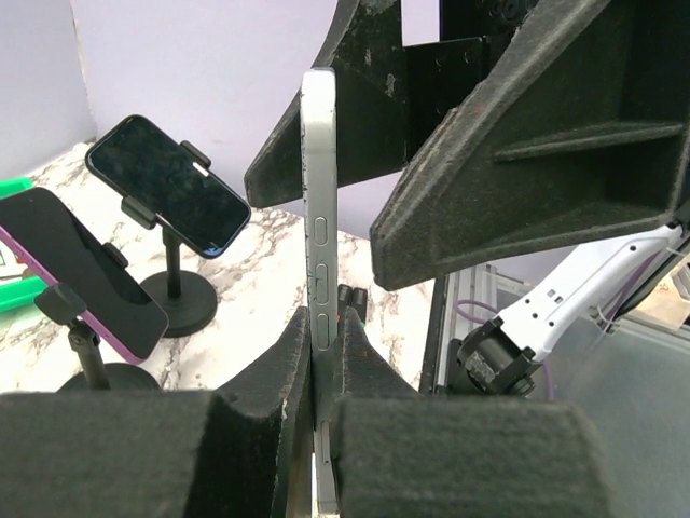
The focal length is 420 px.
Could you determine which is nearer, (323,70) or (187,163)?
(323,70)

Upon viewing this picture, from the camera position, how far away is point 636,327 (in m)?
0.78

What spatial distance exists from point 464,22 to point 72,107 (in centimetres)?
83.9

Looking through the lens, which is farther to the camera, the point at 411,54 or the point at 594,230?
the point at 411,54

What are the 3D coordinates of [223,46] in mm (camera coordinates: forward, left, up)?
(668, 199, 346)

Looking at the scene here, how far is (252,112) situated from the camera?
0.73 meters

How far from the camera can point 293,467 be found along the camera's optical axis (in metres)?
0.07

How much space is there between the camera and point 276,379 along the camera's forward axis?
0.08m

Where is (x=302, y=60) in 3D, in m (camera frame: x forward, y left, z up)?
(0.650, 0.071, 0.314)

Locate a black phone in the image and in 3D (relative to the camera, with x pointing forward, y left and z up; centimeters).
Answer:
(167,194), at (40.8, 17.6, 6.7)

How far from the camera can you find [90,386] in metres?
0.42

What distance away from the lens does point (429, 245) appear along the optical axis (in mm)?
91

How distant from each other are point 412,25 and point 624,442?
654 mm

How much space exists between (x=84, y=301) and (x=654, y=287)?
2.660 feet

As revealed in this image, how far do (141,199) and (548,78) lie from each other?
1.275ft

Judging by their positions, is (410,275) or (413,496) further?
(410,275)

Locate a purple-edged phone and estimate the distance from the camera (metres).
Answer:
(81, 270), 0.308 metres

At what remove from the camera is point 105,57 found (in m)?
0.73

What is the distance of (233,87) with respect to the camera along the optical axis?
0.71m
